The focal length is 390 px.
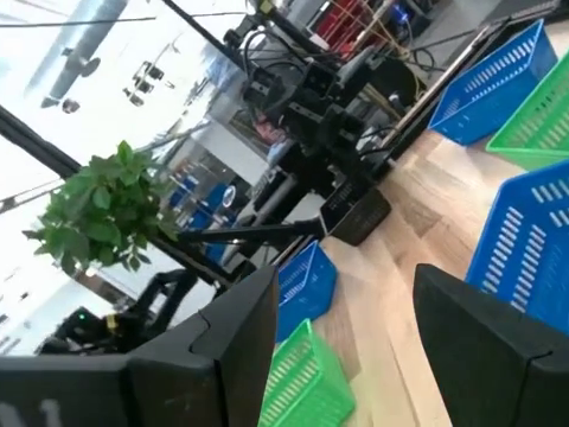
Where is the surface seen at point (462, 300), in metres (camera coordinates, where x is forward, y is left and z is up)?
(0.077, -0.037, -0.018)

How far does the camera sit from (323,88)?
1.991 ft

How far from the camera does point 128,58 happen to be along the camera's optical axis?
3509 mm

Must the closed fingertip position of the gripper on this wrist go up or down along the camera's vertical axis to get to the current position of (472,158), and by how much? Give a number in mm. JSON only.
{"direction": "up", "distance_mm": 90}

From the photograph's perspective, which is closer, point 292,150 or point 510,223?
point 510,223

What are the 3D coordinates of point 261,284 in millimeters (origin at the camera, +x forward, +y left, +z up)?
(89, 5, -16)

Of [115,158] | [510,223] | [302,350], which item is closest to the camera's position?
[510,223]

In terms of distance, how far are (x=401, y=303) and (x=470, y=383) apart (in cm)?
35.3

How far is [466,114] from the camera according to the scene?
1.617 ft

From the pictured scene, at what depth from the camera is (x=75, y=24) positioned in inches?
131.34

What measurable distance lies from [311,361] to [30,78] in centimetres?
388.4

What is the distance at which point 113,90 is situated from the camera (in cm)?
355.0

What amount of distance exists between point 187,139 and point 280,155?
2.702 metres

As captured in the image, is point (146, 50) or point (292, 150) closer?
point (292, 150)

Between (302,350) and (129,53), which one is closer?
(302,350)

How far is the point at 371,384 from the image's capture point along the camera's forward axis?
0.365 m

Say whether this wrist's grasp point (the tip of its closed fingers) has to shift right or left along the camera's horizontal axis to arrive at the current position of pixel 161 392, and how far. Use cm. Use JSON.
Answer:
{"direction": "left", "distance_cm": 3.0}

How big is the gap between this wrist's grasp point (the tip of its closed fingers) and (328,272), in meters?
0.505

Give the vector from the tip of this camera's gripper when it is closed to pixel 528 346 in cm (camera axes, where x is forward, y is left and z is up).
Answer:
(-5.0, -2.2, -0.2)

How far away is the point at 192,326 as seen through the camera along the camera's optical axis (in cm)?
6.8

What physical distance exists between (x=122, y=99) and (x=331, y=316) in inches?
142.53

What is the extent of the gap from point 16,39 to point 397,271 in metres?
3.891

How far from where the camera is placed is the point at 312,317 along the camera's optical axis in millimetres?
568

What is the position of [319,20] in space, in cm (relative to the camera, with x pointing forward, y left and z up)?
(375.3, -35.1, 190.2)

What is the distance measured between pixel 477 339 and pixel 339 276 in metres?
0.529

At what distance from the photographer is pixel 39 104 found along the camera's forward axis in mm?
3449

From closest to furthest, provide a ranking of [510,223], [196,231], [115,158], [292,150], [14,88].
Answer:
1. [510,223]
2. [115,158]
3. [196,231]
4. [292,150]
5. [14,88]
